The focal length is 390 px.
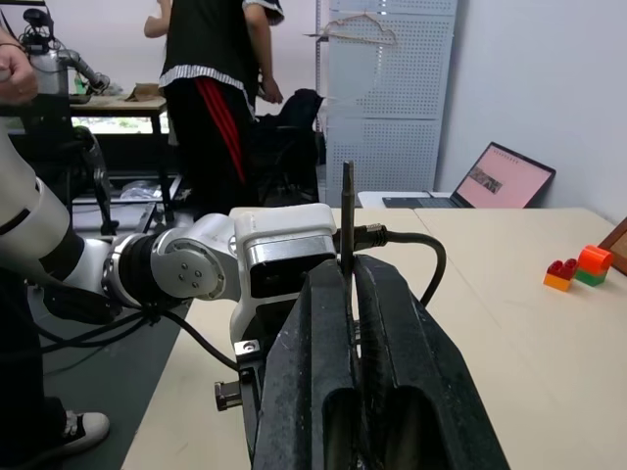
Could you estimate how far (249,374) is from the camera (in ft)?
0.624

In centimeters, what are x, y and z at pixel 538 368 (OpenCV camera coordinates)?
(24.9, 14.5, 41.9)

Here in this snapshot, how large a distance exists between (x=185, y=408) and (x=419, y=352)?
0.363 meters

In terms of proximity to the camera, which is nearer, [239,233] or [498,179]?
[239,233]

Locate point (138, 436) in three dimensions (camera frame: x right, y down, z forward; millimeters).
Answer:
(-153, 180, 342)

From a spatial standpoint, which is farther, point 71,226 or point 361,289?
point 71,226

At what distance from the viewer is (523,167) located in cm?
104.8

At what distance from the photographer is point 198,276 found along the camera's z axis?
1.001 feet

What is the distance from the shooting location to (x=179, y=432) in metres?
0.346

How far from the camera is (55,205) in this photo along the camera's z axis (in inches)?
12.69

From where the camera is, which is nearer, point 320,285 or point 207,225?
point 320,285

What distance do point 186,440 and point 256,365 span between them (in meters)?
0.207

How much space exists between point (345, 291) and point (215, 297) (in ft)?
0.846

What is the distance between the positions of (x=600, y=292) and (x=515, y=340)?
209 mm

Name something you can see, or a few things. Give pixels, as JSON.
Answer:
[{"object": "person", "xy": [220, 93]}]

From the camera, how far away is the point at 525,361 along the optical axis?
16.83 inches

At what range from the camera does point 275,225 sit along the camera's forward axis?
0.183 m

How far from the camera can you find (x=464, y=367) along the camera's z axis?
6.5cm
